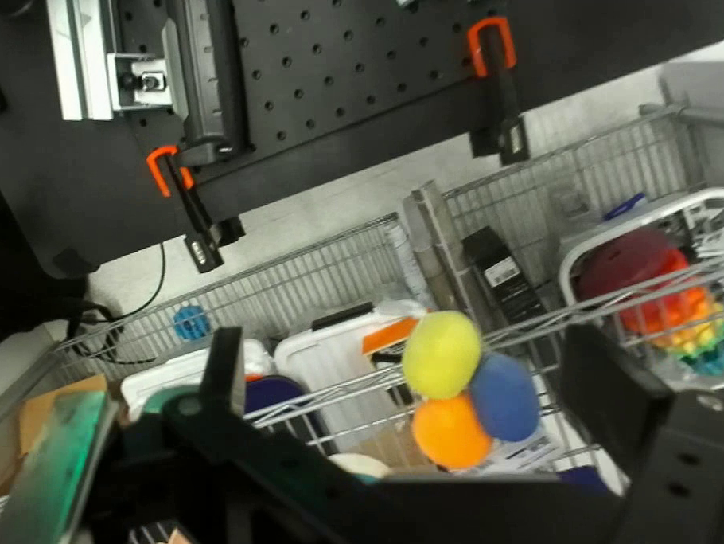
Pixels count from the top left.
(1) If your eyes travel up the frame, which of the yellow-green ball at (445, 341) or the orange ball at (451, 439) is the final one they meet?
Solution: the yellow-green ball
(2) To crop the yellow-green ball at (445, 341) out of the photo while keeping the orange ball at (451, 439), which edge should you trim from: top or bottom?
Solution: top
